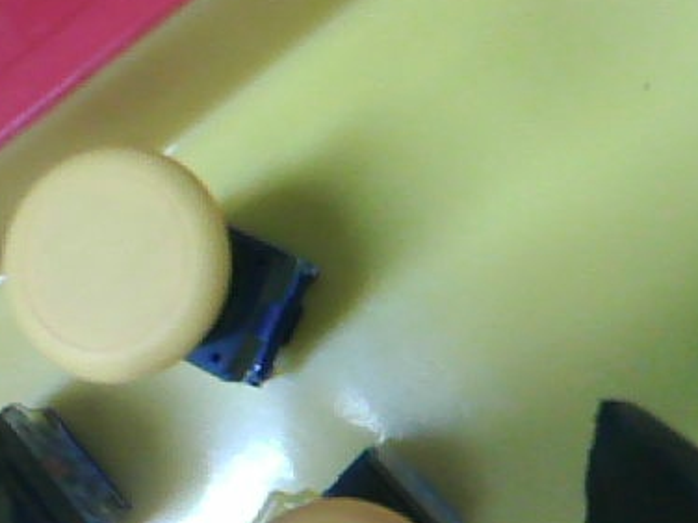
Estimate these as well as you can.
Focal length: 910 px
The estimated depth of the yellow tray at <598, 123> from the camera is 209 mm.
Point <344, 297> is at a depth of 213 mm.
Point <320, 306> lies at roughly 214 mm from the camera.
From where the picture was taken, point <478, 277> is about 209 mm away.
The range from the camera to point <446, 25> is 218 mm.
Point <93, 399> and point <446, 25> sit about 124 mm from each other.
